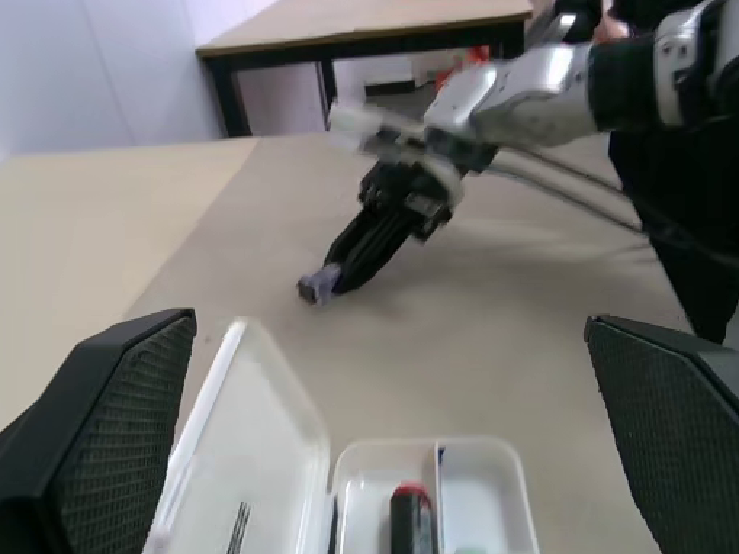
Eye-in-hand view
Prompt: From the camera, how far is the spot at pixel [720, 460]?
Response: 2.6 inches.

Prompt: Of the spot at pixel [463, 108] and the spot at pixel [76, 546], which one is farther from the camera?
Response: The spot at pixel [463, 108].

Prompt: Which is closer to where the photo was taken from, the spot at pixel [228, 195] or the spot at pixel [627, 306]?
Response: The spot at pixel [627, 306].

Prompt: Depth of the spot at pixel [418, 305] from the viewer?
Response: 14.8 inches.

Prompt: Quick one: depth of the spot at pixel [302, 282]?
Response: 15.2 inches.

